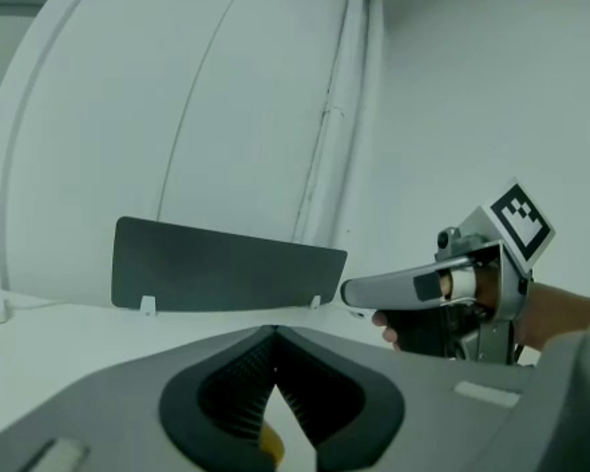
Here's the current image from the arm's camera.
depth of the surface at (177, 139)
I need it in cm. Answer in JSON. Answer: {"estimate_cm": 48.3}
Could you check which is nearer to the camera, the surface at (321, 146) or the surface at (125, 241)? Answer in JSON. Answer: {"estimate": "surface at (125, 241)"}
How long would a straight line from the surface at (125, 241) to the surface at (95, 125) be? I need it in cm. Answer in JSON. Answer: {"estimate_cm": 33.1}
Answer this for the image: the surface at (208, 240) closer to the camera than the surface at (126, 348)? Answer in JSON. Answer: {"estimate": false}
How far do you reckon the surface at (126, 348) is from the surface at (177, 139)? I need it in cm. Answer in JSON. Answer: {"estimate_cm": 54.5}
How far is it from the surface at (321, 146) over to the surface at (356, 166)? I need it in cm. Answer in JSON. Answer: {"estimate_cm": 21.8}
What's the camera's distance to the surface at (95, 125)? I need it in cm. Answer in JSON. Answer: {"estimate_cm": 33.3}
